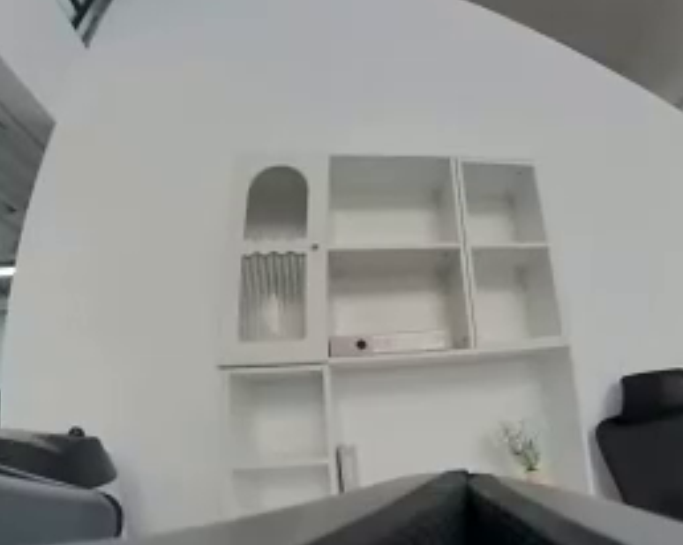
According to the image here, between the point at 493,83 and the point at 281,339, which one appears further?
the point at 493,83

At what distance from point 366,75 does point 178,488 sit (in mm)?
1684

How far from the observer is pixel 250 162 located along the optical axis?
1279 mm

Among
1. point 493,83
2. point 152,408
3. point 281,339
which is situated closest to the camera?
point 281,339

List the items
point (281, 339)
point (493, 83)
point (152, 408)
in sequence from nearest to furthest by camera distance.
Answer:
1. point (281, 339)
2. point (152, 408)
3. point (493, 83)

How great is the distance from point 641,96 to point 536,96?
68.4 cm

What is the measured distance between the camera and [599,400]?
1166 millimetres

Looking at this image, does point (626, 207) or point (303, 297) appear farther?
point (626, 207)

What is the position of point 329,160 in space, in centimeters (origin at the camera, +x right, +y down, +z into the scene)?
(-4.6, -35.3, 127.6)

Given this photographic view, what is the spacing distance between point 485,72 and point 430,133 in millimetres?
479

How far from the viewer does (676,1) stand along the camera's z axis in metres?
3.376

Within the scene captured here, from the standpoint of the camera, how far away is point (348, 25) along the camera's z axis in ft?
5.787

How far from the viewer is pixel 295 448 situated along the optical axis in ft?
4.123

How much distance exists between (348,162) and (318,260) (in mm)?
363

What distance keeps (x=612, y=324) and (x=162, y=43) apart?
232.0 centimetres

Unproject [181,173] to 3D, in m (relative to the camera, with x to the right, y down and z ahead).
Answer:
(-0.614, -0.367, 1.549)

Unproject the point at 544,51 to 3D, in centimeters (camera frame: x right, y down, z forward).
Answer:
(96.0, -116.2, 171.4)

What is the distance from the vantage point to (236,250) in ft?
3.904

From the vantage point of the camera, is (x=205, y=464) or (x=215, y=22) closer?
(x=205, y=464)

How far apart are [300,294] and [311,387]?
13.90 inches

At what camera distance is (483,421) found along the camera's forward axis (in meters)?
1.217

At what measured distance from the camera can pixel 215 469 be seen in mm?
1221

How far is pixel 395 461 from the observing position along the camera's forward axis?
47.68 inches
